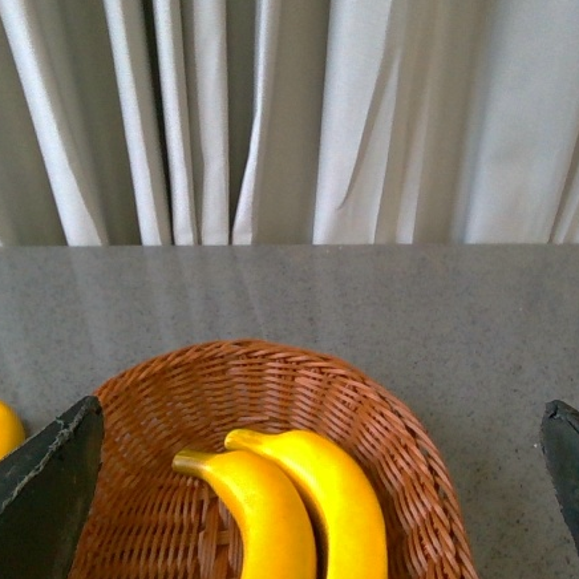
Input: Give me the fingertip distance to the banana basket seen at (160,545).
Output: 10.4 in
